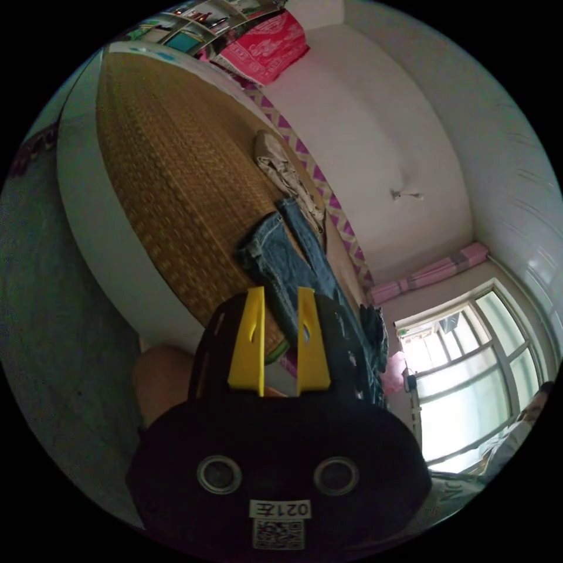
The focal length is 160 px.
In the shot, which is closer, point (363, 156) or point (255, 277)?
point (255, 277)

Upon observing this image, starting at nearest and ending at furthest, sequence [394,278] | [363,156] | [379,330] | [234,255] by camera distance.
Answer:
[234,255] → [379,330] → [363,156] → [394,278]

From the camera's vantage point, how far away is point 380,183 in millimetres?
1617

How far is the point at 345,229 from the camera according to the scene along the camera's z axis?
2.07 meters

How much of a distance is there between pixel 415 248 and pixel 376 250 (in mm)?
628

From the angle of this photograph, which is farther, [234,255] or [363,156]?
[363,156]

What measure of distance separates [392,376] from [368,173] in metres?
2.20

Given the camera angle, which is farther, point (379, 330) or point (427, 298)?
point (427, 298)

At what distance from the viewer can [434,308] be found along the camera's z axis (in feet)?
5.15

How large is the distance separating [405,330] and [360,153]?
2.19 m

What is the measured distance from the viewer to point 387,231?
1949 mm

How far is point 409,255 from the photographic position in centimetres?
203.2

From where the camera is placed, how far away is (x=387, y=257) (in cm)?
213.6

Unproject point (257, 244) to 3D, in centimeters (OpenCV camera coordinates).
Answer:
(-4.5, -6.9, 26.5)

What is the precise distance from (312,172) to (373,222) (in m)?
1.01

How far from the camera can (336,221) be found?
2.04m

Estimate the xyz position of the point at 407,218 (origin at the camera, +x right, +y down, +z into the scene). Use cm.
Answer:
(163.7, -91.2, 175.9)

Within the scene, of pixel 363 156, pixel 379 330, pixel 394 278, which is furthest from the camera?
pixel 394 278

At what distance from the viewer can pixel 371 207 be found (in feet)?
6.01

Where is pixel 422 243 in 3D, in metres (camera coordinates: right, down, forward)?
(1.985, -0.623, 1.878)

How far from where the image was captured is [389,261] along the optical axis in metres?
2.16

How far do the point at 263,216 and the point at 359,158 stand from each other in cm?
200.2

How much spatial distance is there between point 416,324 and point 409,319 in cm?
11.0
